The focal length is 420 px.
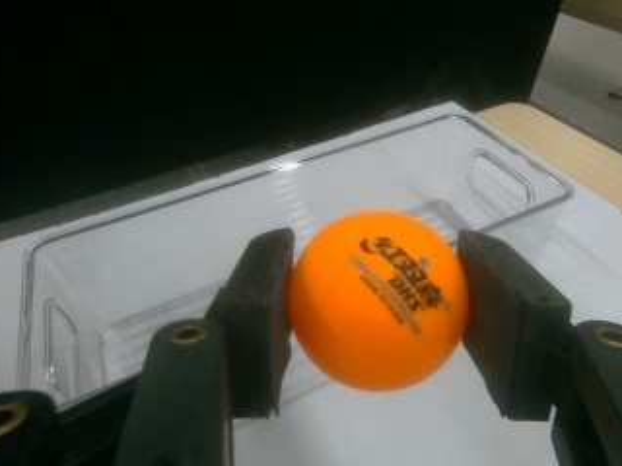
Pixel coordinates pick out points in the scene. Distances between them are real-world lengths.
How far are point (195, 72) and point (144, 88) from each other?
132 mm

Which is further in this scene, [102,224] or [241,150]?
[241,150]

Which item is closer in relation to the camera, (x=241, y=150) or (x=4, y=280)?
(x=4, y=280)

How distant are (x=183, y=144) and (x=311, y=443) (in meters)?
1.178

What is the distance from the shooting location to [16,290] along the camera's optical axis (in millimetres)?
286

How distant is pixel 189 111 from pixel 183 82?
0.088 m

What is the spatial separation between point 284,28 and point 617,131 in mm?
1337

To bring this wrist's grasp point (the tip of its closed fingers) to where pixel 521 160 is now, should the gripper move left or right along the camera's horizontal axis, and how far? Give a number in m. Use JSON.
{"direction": "right", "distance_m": 0.106}

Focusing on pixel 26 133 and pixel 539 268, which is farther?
pixel 26 133

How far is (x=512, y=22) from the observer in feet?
3.763

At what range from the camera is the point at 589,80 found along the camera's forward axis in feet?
6.071

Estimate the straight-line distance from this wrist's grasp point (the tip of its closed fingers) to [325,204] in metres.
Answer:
0.164

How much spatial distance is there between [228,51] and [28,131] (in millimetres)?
526

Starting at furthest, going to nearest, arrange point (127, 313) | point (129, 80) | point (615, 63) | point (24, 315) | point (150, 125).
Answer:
point (615, 63)
point (150, 125)
point (129, 80)
point (127, 313)
point (24, 315)

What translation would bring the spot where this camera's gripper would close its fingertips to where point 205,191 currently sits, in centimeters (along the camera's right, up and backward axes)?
(-7.1, 2.9, -11.7)

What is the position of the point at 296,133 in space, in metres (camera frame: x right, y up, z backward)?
(-0.044, 0.323, -1.371)

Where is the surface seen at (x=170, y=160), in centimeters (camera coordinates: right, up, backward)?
(-41.6, 21.7, -128.2)

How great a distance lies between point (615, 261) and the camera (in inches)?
10.37

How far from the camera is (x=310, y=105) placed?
1322 millimetres

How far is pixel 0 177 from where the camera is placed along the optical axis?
112.1 centimetres

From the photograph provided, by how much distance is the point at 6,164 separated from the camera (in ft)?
3.621

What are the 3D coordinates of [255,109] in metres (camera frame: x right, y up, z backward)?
(-0.162, 0.365, -1.262)

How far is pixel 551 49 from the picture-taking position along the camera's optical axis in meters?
2.112

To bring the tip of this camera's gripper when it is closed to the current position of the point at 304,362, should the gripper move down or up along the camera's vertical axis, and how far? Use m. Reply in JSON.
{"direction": "down", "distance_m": 0.064}

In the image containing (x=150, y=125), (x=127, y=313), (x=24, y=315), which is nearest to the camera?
(x=24, y=315)

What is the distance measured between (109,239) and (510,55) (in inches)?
52.10

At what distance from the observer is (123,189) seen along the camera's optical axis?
1.349m
